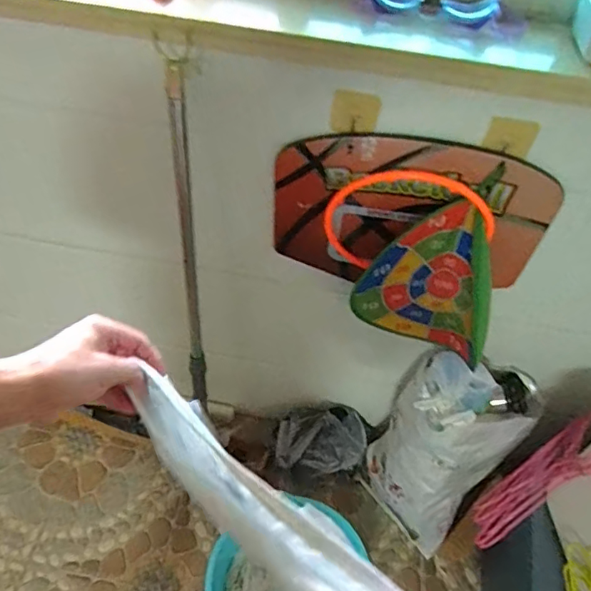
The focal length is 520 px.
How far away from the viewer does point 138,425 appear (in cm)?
141.4

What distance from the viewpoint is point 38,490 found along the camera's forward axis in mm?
1340

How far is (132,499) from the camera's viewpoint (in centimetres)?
133.2

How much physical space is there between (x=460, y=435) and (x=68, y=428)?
1.036 metres

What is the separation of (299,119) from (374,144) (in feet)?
0.349

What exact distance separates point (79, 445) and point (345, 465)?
0.713 metres

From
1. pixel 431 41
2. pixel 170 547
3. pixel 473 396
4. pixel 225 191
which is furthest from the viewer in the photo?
pixel 170 547

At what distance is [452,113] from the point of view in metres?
0.669

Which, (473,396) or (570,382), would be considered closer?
(473,396)

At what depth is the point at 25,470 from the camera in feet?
4.477

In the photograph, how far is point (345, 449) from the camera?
1345mm

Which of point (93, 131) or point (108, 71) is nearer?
point (108, 71)

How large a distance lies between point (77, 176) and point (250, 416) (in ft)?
2.720

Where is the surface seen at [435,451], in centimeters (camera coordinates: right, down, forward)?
(26.8, 30.0, 100.6)

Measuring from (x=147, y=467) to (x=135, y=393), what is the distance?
3.388 ft

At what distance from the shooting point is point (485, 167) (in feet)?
2.299

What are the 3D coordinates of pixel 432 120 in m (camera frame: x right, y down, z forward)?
(0.178, -0.227, 0.679)

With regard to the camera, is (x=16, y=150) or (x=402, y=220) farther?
(x=16, y=150)

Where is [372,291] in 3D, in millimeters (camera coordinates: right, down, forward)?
(130, -7, 881)

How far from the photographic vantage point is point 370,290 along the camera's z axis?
0.875m

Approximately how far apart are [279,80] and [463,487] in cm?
91.7

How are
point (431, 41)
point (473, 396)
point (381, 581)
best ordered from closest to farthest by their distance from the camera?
point (381, 581) → point (431, 41) → point (473, 396)

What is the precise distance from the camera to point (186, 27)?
0.597m
